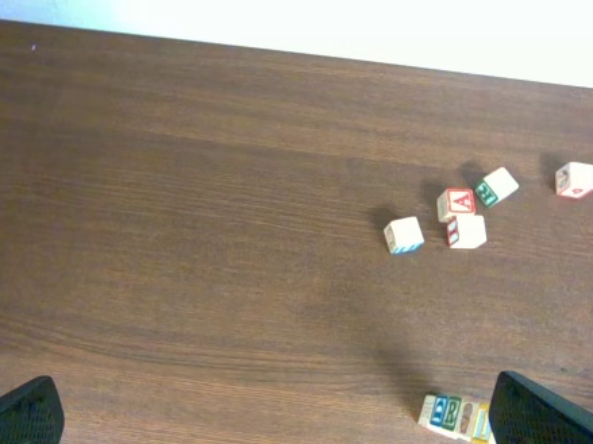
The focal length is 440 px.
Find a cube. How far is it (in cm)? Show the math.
Position in the image: (403, 231)
Edge pixels: (386, 240), (420, 231)
Apparent size = √((420 − 386)² + (240 − 231)²) = 35 px
Real size ≈ 3.8 cm
Distance from the camera = focal length × real size / apparent size = 440 × 3.8 / 35 = 47.8 cm
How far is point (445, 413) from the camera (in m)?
0.410
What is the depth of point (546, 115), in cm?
57.1
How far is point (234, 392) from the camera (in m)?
0.454
